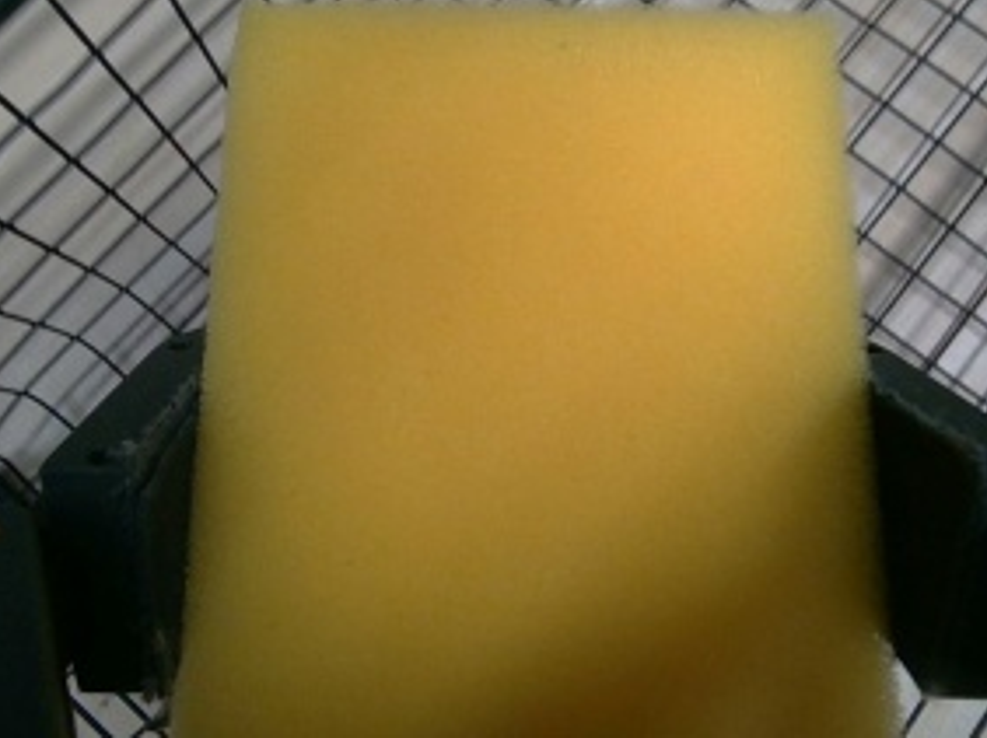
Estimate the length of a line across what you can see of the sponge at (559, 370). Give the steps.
Actual size ≈ 6.6 cm
Opposite edges: (204, 370), (862, 370)
Apparent size = 862 − 204 = 658 px
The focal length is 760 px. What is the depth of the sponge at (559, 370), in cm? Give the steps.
Distance = focal length × actual size / apparent size = 760 × 6.6 / 658 = 7.6 cm
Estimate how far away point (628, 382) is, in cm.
7.4
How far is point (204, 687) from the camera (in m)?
0.070
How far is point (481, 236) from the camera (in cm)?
7.6
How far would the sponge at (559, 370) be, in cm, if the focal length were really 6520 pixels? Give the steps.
Distance = focal length × actual size / apparent size = 6520 × 6.6 / 658 = 65.4 cm
